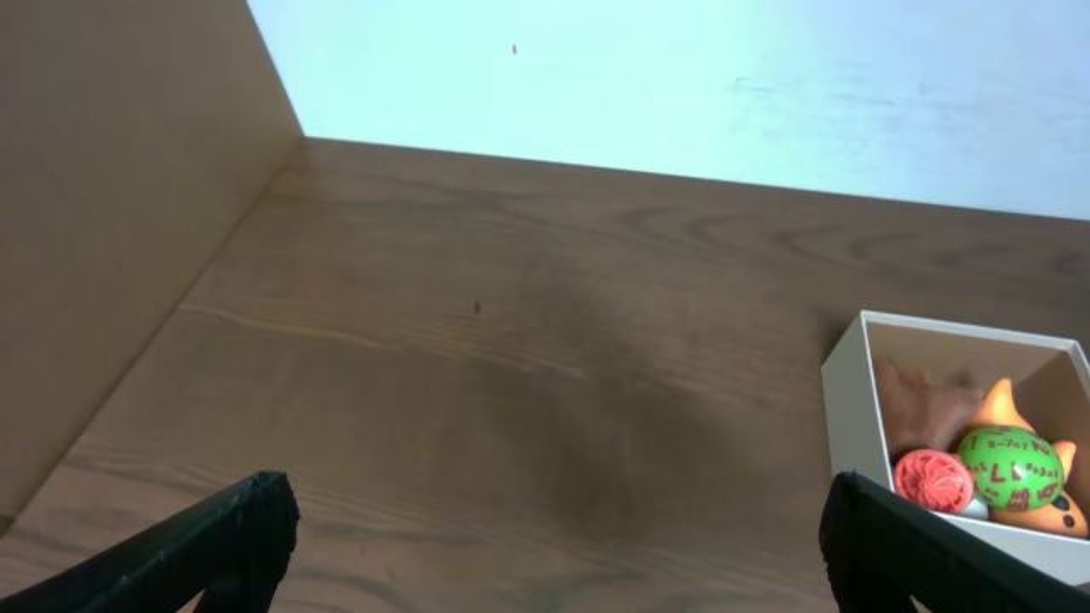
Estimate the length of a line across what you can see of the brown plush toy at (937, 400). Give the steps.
True span ≈ 9.1 cm
Opposite edges: (881, 408), (982, 394)
Span in pixels = √((982 − 881)² + (408 − 394)²) = 102 px
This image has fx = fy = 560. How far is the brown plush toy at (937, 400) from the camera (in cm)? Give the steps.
Distance = focal length × true span / span in pixels = 560 × 9.1 / 102 = 50.0 cm
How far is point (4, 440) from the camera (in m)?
0.497
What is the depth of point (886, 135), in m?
0.680
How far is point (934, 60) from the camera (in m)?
0.601
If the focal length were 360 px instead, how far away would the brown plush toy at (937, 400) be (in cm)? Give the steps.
Distance = focal length × true span / span in pixels = 360 × 9.1 / 102 = 32.1 cm
